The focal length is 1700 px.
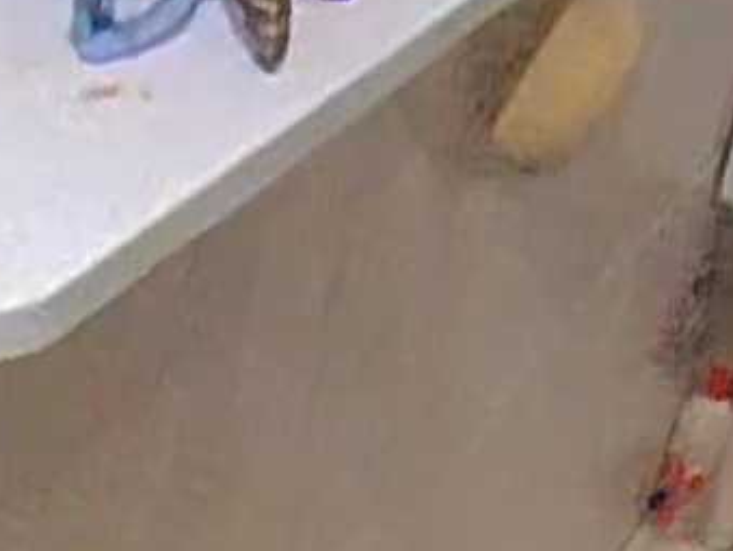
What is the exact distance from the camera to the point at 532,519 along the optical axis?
5.828 feet

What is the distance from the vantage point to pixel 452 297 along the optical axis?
1.450 meters

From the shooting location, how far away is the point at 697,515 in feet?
6.129

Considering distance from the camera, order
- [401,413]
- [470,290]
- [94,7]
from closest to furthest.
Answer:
[94,7] → [470,290] → [401,413]

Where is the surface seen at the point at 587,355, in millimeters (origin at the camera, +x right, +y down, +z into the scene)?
(201, 73, 1568)

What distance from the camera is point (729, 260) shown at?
151.8cm

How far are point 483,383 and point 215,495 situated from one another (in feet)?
0.886

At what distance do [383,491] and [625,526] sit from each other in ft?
0.966

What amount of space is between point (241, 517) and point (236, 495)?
0.026 metres

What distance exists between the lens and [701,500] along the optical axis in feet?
6.191

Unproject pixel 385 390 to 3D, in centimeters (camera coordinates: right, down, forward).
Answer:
(1.7, 10.3, 154.3)

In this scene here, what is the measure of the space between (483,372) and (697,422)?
31.6 cm

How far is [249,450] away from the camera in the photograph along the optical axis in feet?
4.853

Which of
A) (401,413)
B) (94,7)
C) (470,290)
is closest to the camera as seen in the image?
(94,7)

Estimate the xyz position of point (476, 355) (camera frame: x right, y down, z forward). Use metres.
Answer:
(0.099, 0.072, 1.547)

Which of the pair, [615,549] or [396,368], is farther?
[615,549]

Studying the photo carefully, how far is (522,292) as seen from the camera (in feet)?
4.807

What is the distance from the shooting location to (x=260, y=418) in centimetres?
146.2

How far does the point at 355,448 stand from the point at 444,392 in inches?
4.06

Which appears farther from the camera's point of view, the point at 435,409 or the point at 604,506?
the point at 604,506

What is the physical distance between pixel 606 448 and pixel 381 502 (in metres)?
0.233

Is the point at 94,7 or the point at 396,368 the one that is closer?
the point at 94,7

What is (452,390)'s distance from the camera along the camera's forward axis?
1.599m
